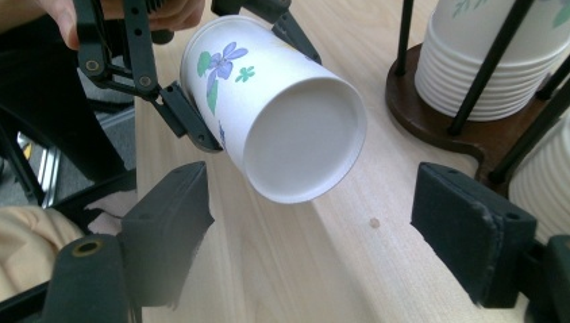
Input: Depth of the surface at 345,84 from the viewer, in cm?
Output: I'd estimate 10.2 centimetres.
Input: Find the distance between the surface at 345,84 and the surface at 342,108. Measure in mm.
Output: That's roughly 11 millimetres.
